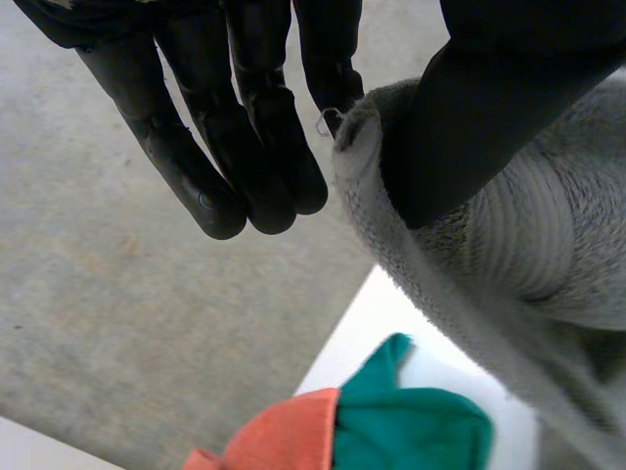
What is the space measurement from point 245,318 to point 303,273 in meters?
0.140

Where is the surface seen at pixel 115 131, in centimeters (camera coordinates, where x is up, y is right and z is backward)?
(17.5, -32.5, -62.5)

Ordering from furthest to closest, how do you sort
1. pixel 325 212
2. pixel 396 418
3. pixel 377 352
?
1. pixel 325 212
2. pixel 377 352
3. pixel 396 418

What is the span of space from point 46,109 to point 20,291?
0.286 metres

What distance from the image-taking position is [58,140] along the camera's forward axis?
59.8 centimetres

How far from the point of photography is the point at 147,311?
0.656 m

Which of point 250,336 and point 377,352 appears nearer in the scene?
point 377,352

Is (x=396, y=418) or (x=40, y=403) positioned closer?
(x=396, y=418)

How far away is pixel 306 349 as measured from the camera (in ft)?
2.495

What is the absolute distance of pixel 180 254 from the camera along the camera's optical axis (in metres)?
0.670

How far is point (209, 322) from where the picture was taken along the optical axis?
27.26 inches

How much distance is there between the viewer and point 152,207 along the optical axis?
2.135ft

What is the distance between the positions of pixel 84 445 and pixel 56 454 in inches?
1.56

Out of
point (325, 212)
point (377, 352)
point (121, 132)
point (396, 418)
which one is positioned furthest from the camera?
point (325, 212)

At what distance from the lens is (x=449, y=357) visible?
48.3cm

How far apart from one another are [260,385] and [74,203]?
0.455 metres

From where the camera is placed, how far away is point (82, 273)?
620mm

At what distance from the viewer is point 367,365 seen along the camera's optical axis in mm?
542

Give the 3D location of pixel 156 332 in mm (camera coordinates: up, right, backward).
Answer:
(-163, -272, -663)

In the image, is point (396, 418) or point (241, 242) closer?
point (396, 418)

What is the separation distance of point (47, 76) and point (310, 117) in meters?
0.434

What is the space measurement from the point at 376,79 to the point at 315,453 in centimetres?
68.2

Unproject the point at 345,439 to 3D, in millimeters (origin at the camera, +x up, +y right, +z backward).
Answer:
(-229, 36, -435)
